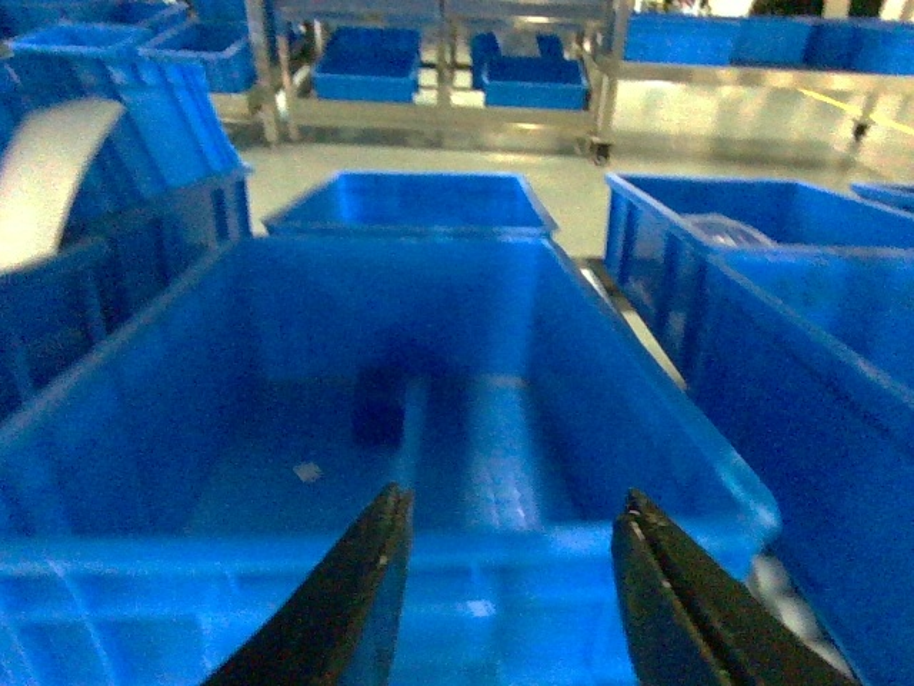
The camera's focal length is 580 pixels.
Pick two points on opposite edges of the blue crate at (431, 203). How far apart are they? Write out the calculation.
Actual span ≈ 31.8 cm
Edge pixels: (295, 202), (540, 205)
Span in pixels = √((540 − 295)² + (205 − 202)²) = 245 px
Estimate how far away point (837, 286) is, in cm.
56.5
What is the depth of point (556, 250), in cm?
55.6
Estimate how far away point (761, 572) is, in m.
0.416
